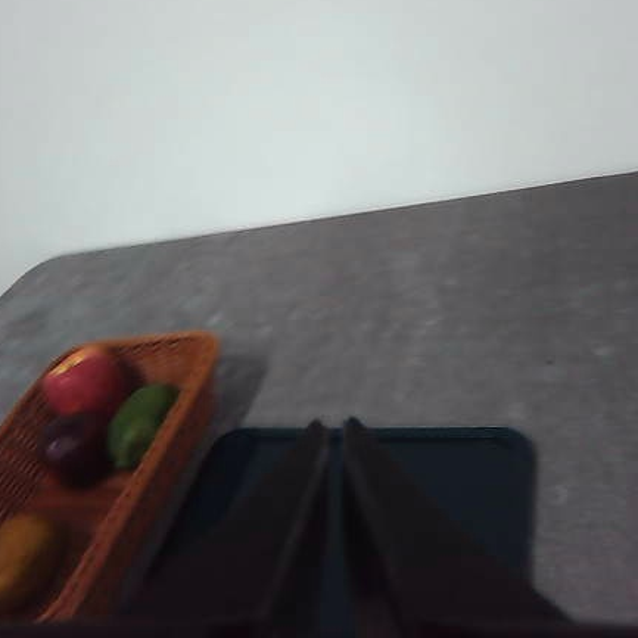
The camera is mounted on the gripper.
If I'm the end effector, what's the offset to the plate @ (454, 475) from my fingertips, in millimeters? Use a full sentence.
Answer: For the tool tip to get to the plate @ (454, 475), move it 86 mm to the right, 225 mm down and 284 mm forward.
